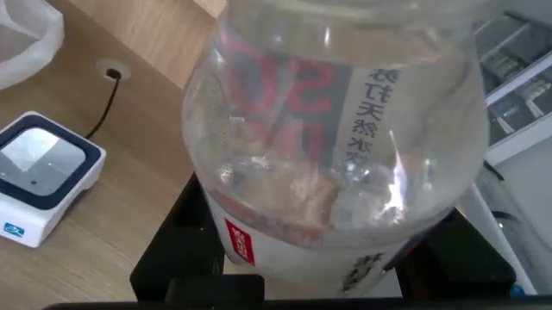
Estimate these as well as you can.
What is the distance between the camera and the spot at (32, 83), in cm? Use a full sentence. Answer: The spot at (32, 83) has a depth from the camera of 41.7cm.
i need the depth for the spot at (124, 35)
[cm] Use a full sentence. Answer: Relative to the camera, the spot at (124, 35) sits at a depth of 56.5cm.
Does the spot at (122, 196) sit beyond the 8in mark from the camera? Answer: Yes.
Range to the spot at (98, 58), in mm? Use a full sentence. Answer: Measured from the camera, the spot at (98, 58) is 527mm away.
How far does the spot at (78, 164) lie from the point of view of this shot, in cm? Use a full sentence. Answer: From the viewpoint of this photo, the spot at (78, 164) is 33.0cm away.
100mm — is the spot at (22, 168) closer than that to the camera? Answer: No.
